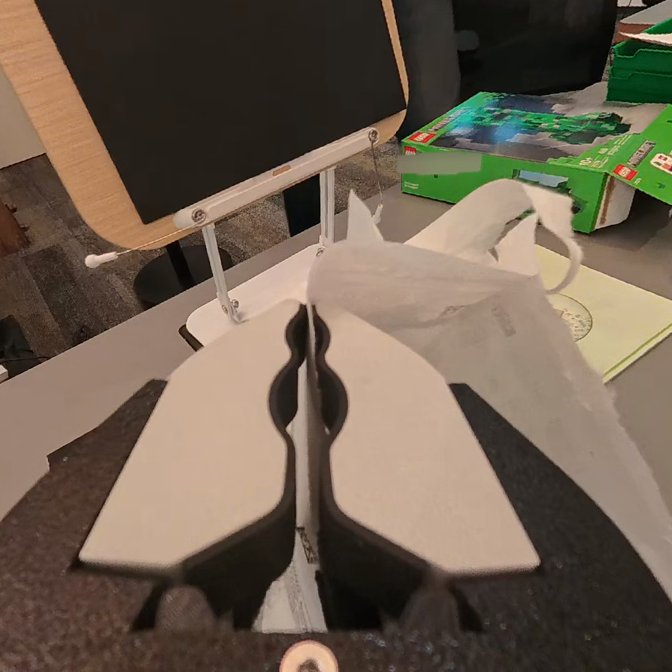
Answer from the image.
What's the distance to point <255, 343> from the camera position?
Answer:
0.106 metres
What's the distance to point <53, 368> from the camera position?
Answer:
0.514 metres
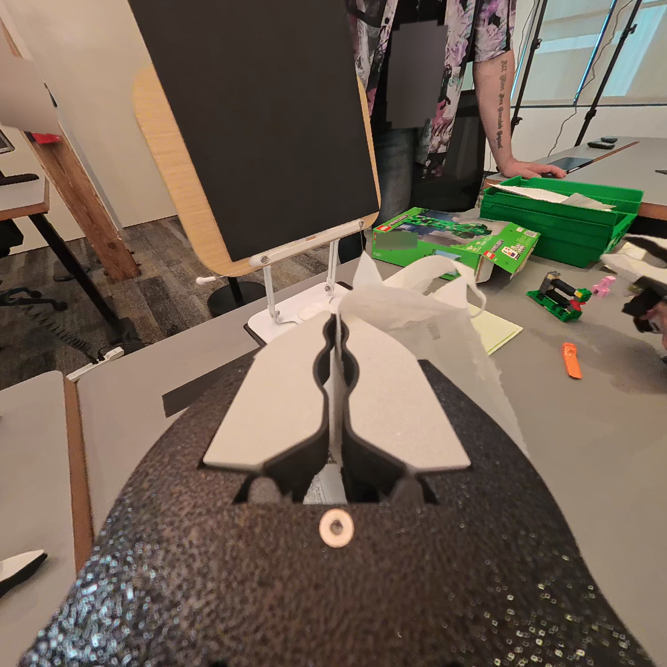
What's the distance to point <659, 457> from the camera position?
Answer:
0.323 metres
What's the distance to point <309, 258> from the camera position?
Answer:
2.269 metres
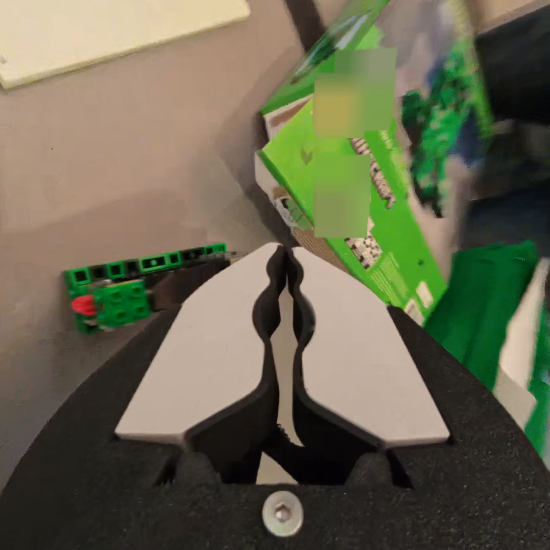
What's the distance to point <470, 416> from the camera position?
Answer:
0.066 metres
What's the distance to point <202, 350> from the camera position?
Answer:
0.081 metres
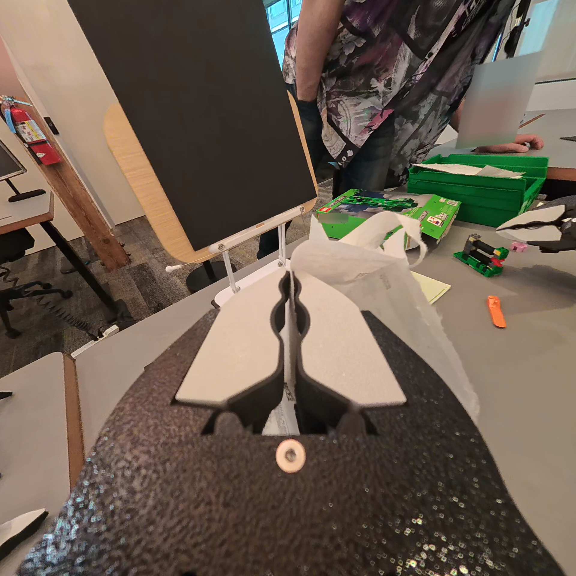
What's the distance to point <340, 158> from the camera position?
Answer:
0.875 metres
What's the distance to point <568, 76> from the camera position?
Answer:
2.653 metres
